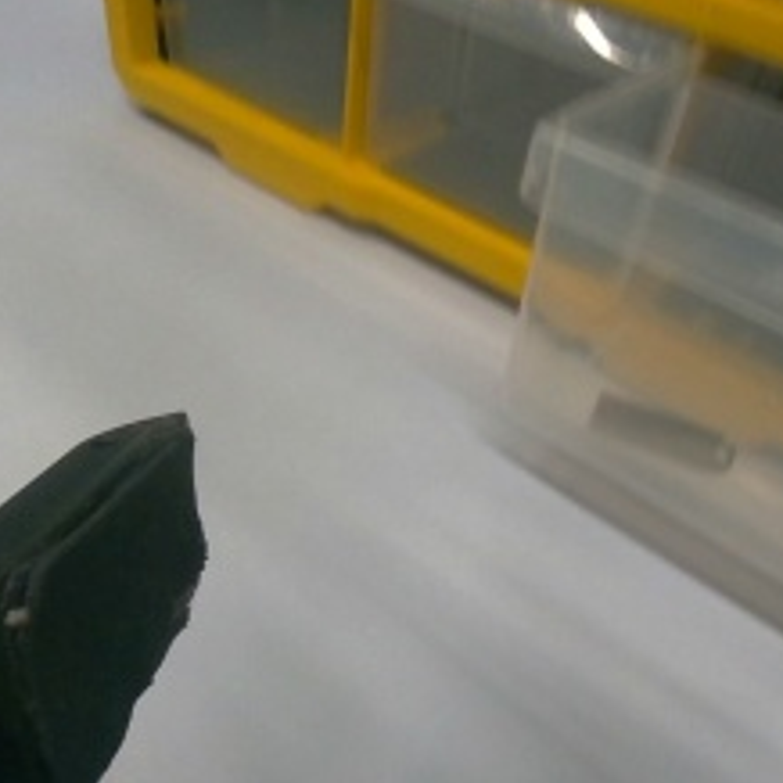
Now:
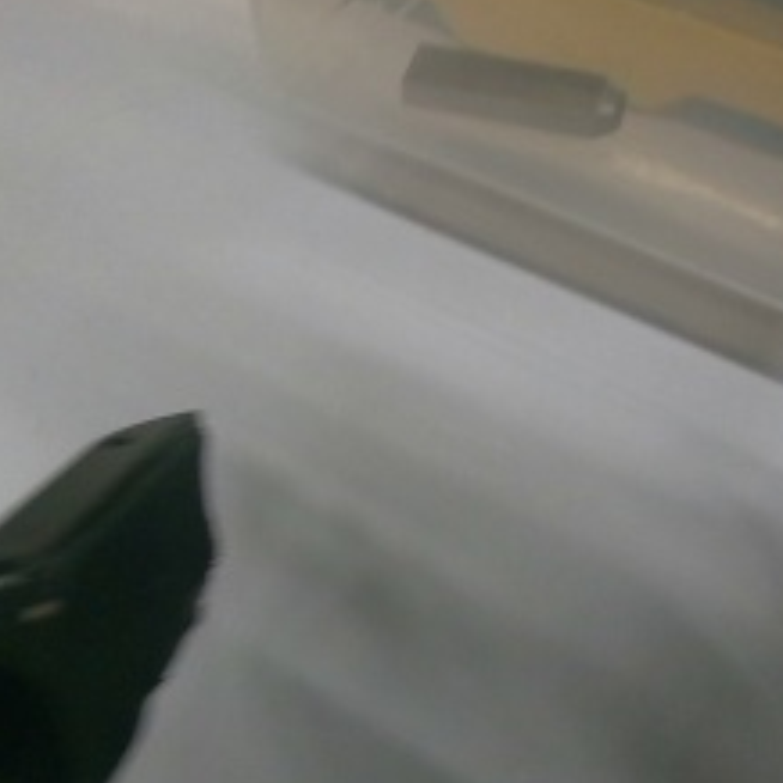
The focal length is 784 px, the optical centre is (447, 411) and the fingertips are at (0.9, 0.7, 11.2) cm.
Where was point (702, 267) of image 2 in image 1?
[780, 572]
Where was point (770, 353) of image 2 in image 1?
out of view
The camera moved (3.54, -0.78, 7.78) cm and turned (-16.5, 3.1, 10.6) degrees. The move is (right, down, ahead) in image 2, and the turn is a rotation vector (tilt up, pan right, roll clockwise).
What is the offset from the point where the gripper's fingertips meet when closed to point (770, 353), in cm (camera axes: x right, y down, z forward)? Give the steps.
In image 1: out of view, so can't triangulate
Depth by eye ≈ 14.4 cm
Right of the camera = (x - centre x) * depth / focal length = (770 - 447) * 14.4 / 784 = 5.9 cm
Down from the camera = (y - centre y) * depth / focal length = (353 - 411) * 14.4 / 784 = -1.1 cm
Offset = (right, down, depth) - fingertips = (5.9, -1.1, 14.4) - (0.9, 0.7, 11.2) = (5.0, -1.8, 3.2) cm
Would closing now pinch that exact spot? no
